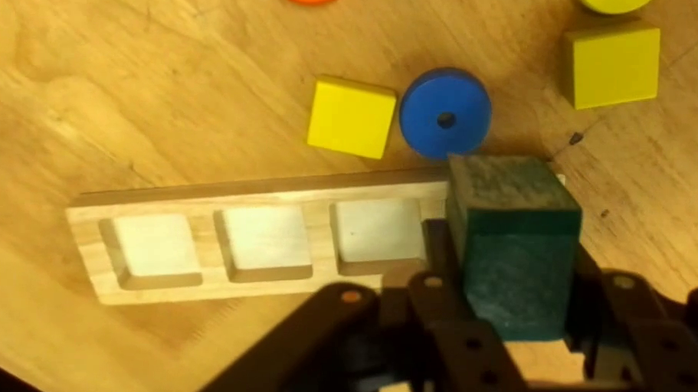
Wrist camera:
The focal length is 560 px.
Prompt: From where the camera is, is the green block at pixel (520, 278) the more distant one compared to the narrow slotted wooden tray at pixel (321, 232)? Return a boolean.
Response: false

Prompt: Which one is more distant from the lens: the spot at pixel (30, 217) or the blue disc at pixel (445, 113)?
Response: the spot at pixel (30, 217)

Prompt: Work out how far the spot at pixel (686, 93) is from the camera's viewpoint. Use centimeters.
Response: 22.5 centimeters

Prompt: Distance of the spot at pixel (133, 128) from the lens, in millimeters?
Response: 247 millimeters

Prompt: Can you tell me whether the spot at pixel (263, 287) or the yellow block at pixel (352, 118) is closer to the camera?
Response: the yellow block at pixel (352, 118)

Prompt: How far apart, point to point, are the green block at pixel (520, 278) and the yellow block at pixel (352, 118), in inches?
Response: 4.4 inches

